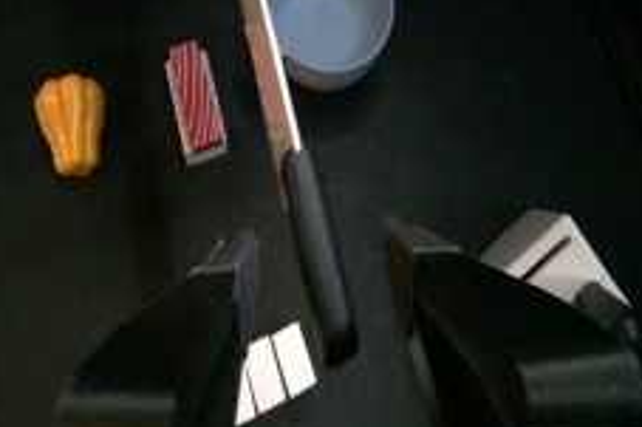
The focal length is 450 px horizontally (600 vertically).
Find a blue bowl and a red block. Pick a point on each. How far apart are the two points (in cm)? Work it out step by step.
Blue bowl: at (332, 4), depth ≈ 52.1 cm
Red block: at (199, 97), depth ≈ 44.6 cm
Gap across the image ≈ 16.8 cm
Depth gap = 52.1 - 44.6 = 7.5 cm
Distance = sqrt(gap across the image^2 + depth gap^2) = sqrt(16.8^2 + 7.5^2) = 18.4 cm
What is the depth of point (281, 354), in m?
0.371
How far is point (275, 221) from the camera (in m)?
0.442
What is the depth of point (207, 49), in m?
0.500
